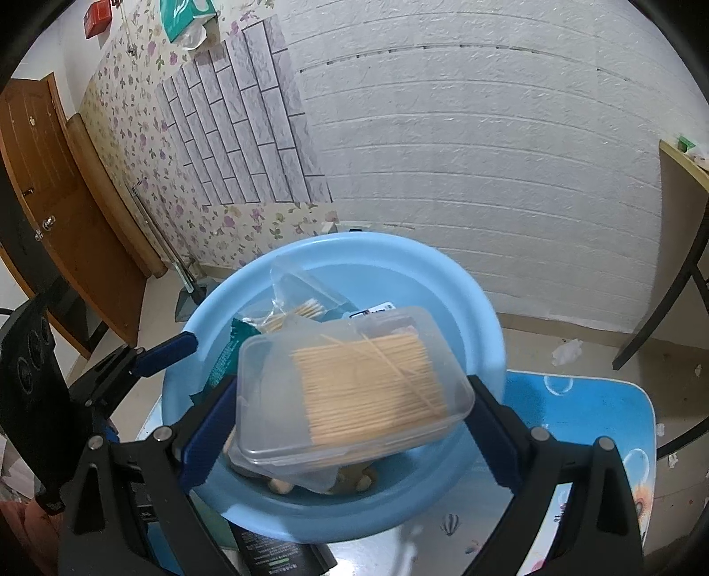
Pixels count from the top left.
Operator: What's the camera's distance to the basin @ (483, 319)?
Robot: Roughly 16.1 cm.
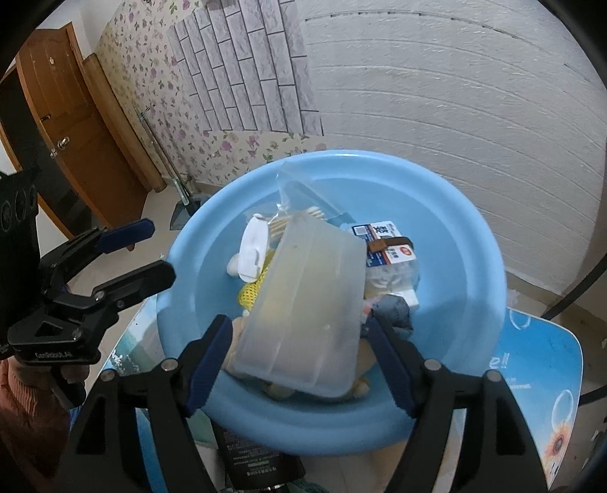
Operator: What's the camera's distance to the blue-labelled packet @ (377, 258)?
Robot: Roughly 17.7 cm.
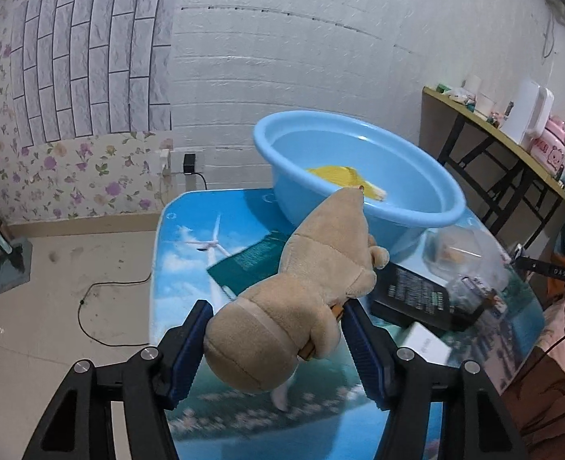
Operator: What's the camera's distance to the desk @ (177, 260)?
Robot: Roughly 22.4 cm.
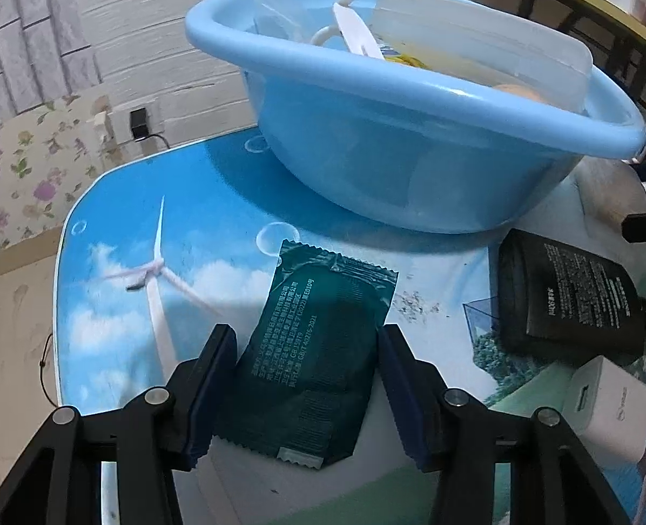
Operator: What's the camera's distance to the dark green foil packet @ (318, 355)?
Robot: Roughly 11.6 cm.
